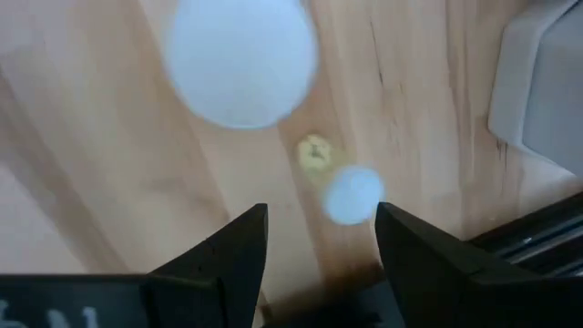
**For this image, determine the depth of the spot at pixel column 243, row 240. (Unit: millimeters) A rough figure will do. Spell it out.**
Seventy-four millimetres.

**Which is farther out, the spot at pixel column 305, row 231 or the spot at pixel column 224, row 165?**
The spot at pixel column 305, row 231.

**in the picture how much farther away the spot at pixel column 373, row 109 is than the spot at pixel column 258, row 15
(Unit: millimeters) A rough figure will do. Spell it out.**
Ninety-three millimetres.

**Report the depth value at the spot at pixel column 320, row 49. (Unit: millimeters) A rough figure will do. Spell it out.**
One hundred fifty-six millimetres.

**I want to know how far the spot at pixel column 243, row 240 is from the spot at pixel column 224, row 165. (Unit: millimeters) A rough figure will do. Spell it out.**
Ninety-eight millimetres.

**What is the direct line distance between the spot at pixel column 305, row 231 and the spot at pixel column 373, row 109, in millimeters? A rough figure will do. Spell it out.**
Ninety-one millimetres.

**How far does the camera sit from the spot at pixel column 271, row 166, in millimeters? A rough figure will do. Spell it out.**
One hundred seventy-four millimetres.

